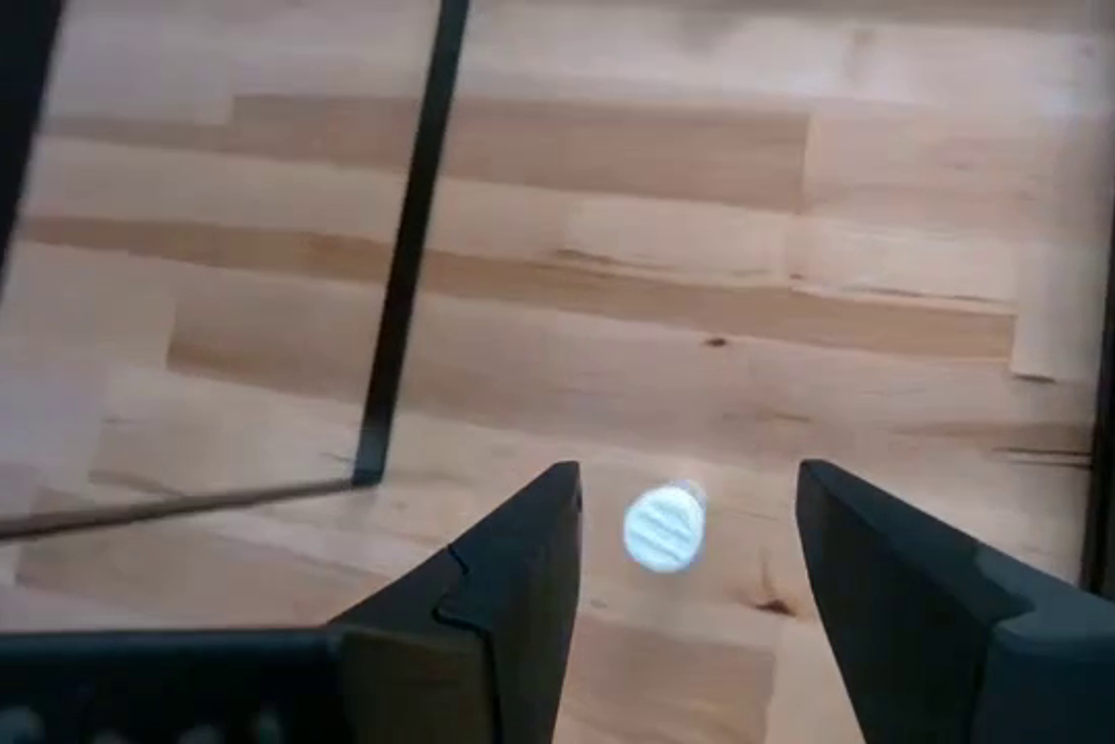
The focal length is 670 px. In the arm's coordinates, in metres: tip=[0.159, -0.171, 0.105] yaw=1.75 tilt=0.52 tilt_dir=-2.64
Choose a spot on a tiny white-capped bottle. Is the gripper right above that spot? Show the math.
Tiny white-capped bottle: pixel (665, 530)
Going straight down, the gripper lands at: (732, 471)
Offset right in the image ~ -0.022 m
Offset up in the image ~ -0.019 m
Image right, in the arm's axes = (cos(yaw), sin(yaw)) = (cos(1.75), sin(1.75)) = (-0.178, 0.984)
Image up, in the arm's axes = (-sin(yaw), cos(yaw)) = (-0.984, -0.178)
Move = offset right * image right + offset up * image up = -0.022 * (-0.178, 0.984) + (-0.019) * (-0.984, -0.178) = (0.023, -0.018) m
Target = tip + move = (0.159, -0.171) + (0.023, -0.018) = (0.182, -0.189) m
Length of the move = sqrt(0.023**2 + (-0.018)**2) = 0.029 m
Lined up (within 0.02 m)? 0.029 >= 0.02, so no
